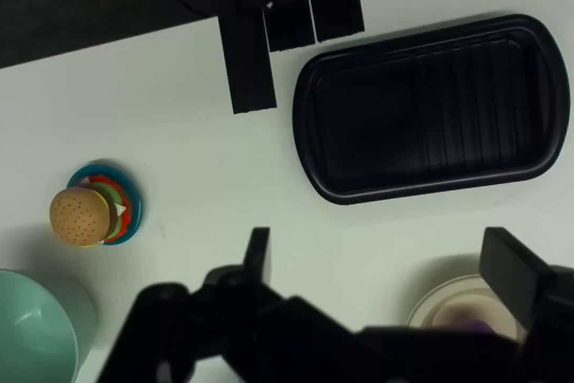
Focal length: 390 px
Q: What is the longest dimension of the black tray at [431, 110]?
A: around 262 millimetres
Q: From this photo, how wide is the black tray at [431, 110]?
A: My estimate is 155 millimetres.
